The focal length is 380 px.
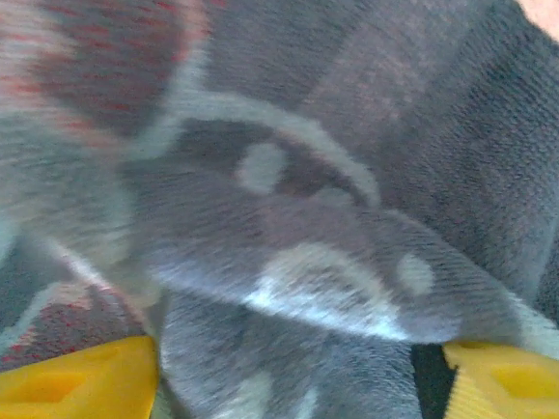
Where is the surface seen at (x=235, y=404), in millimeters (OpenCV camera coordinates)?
(-10, 44, 86)

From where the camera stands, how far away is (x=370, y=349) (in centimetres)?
9.6

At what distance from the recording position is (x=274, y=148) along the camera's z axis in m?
0.090

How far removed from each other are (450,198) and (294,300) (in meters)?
0.048

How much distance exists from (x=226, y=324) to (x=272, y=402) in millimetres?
22

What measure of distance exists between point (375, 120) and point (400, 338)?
49 mm

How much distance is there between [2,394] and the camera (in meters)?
0.066

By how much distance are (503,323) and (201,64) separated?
0.276 ft

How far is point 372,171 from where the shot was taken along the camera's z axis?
94 mm

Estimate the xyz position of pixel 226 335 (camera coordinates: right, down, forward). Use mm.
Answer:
(-12, 28, 86)

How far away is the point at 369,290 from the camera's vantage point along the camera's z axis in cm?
7.6

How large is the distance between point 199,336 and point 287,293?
0.078 feet

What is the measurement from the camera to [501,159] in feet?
0.290

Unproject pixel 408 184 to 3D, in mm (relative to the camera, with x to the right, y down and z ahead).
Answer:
(32, -6, 94)

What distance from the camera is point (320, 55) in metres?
0.084

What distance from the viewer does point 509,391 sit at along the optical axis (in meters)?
0.072

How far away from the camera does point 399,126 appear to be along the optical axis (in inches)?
3.58

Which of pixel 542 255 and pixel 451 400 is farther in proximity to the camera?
pixel 542 255
